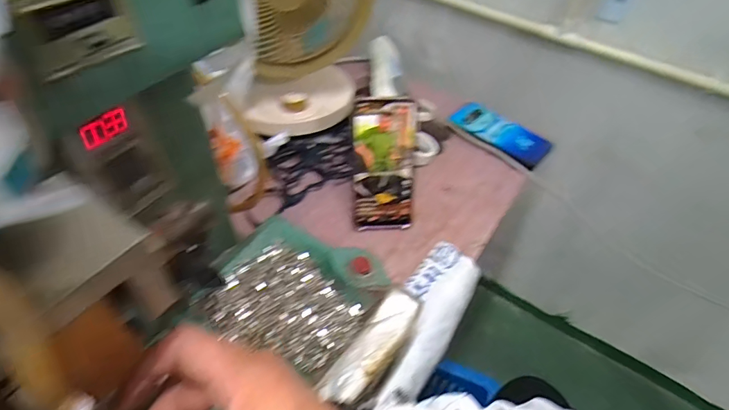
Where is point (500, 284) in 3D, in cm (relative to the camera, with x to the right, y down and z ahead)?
(42.4, 24.7, 133.9)

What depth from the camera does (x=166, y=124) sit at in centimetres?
29.9

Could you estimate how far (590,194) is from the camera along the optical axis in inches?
39.71

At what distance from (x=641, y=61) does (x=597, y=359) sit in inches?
36.80

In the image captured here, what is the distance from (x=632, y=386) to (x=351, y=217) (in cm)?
119.2

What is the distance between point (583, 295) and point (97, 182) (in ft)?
4.10

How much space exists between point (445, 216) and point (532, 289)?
32.62 inches

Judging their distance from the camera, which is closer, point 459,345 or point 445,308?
point 445,308

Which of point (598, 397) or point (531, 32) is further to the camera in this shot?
point (598, 397)

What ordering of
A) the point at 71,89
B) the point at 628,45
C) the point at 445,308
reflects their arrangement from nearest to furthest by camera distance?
1. the point at 71,89
2. the point at 445,308
3. the point at 628,45

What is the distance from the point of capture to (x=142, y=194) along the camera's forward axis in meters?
0.31

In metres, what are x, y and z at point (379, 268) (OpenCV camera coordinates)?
(0.015, 0.065, 0.440)

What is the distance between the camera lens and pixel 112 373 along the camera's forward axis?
17.3 centimetres

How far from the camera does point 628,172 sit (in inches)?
36.43

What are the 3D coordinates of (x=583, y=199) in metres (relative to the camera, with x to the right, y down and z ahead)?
(0.521, -0.012, 1.021)

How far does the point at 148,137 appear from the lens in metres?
0.29

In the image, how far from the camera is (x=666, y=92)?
73.2 centimetres

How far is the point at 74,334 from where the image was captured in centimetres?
14.3

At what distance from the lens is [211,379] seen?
196mm

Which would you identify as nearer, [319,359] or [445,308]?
[319,359]

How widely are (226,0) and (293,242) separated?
266 millimetres

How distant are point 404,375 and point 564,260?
2.893 feet

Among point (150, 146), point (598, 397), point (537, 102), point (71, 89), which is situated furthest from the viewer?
point (598, 397)
